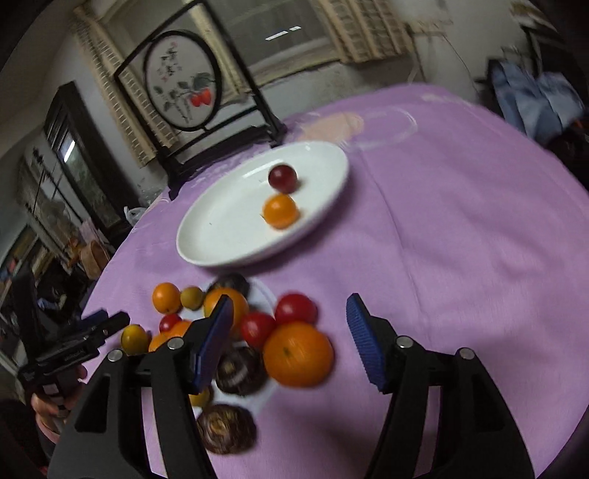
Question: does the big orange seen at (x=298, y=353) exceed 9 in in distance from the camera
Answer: No.

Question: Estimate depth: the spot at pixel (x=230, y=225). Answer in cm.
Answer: Roughly 31.5 cm from the viewpoint.

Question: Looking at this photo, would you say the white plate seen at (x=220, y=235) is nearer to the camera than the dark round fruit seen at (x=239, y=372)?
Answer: No.

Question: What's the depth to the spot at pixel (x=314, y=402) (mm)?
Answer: Roughly 119 mm.

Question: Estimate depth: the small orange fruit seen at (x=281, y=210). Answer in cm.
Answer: 22.9 cm from the camera.

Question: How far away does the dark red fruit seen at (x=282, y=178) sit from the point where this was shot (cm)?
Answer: Approximately 28.4 cm.

